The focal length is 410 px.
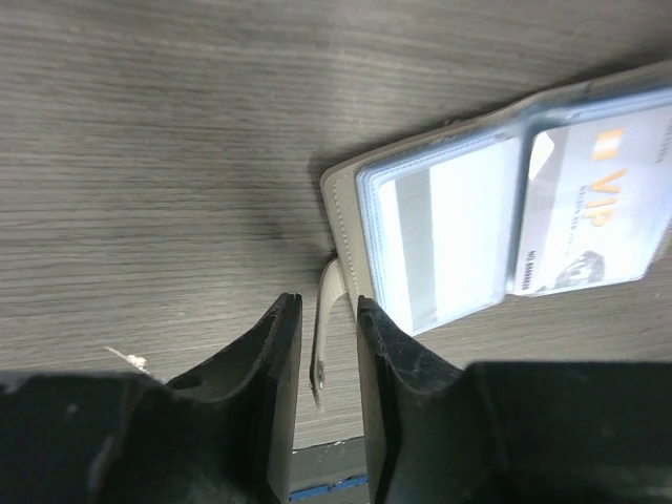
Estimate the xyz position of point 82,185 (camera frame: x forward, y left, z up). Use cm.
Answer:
(11.9, 7.4, 2.0)

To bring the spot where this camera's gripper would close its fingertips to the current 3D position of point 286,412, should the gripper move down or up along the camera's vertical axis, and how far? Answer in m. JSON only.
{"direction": "down", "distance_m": 0.022}

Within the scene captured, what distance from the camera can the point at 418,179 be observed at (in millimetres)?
138

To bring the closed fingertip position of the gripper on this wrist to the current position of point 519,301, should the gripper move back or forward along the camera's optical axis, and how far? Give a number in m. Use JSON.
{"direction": "forward", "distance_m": 0.076}

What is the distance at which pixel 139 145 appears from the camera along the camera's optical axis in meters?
0.117

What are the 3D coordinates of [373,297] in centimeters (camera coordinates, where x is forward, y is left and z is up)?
(17.5, -1.5, -1.8)

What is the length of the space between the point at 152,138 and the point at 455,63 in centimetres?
9.5

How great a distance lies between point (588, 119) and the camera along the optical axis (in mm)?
138

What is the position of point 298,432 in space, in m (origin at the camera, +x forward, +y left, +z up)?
(0.239, 0.022, -0.104)

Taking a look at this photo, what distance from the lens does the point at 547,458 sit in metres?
0.030

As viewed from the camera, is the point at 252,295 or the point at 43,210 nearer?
the point at 43,210

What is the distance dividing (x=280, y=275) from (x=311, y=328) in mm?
36

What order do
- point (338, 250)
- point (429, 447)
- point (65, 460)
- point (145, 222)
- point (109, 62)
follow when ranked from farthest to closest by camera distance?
point (338, 250), point (145, 222), point (109, 62), point (429, 447), point (65, 460)

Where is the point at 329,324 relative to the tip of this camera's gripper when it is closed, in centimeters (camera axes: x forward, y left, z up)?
(3.9, 0.0, -1.4)

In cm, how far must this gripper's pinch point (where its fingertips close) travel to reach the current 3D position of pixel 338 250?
2.3

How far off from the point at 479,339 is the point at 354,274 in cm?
11.0

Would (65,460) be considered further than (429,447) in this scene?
No

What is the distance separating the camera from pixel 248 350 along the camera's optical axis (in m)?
0.095

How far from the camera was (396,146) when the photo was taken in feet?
0.446

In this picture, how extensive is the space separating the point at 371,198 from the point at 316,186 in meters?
0.019

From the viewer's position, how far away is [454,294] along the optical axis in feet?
0.607

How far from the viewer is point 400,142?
0.137m

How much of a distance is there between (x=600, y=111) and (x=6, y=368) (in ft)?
0.751

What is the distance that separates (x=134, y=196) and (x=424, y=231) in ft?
0.327

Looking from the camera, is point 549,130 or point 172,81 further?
point 549,130

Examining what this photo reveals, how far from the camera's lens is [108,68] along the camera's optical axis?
0.339ft

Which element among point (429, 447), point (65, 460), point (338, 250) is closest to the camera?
point (65, 460)
